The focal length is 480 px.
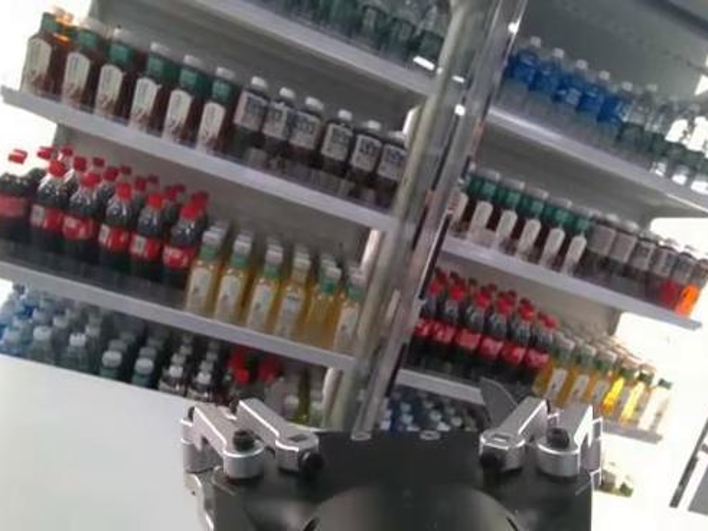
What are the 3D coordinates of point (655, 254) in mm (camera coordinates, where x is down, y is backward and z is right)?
(-31, -1329, 860)

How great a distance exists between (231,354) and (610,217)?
1104 mm

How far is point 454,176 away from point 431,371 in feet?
1.70

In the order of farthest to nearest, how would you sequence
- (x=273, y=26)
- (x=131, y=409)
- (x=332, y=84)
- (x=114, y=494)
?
1. (x=332, y=84)
2. (x=273, y=26)
3. (x=131, y=409)
4. (x=114, y=494)

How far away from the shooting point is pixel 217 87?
1062mm

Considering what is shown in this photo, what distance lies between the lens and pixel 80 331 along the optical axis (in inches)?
44.79

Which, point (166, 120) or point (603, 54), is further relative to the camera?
point (603, 54)

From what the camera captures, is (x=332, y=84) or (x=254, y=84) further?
(x=332, y=84)

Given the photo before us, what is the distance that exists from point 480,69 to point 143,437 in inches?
35.71

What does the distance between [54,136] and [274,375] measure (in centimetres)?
88.7

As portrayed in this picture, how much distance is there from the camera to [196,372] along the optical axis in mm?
1164

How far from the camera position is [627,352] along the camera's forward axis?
1.44 m

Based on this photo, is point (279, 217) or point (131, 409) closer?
point (131, 409)

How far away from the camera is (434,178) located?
1.04 meters

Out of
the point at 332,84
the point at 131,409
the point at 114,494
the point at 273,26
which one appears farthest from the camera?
the point at 332,84

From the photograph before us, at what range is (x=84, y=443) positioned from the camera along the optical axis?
18.67 inches

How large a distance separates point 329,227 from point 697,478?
122.0cm

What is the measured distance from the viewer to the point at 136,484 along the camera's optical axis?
1.463ft

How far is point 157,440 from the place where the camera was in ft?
1.70

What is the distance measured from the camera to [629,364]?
1.35 metres

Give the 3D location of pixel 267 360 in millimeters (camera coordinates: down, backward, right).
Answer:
(253, -1270, -231)

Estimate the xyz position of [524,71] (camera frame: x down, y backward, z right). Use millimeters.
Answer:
(-499, -1214, 439)

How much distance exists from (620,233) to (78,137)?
1514 millimetres
